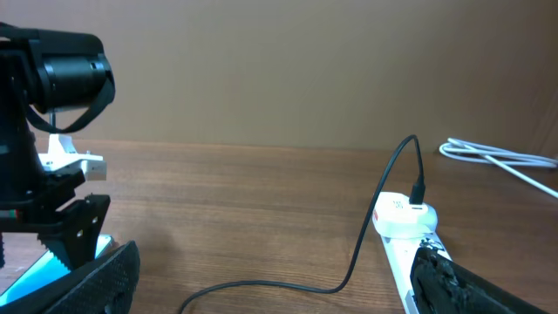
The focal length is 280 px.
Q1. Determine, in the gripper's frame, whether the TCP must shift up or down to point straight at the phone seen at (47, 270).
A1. You'd move down.

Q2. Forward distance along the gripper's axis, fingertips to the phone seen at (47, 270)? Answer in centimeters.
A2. It's 15.2 centimeters.

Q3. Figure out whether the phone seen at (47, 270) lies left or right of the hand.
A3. Left, judging by the image.

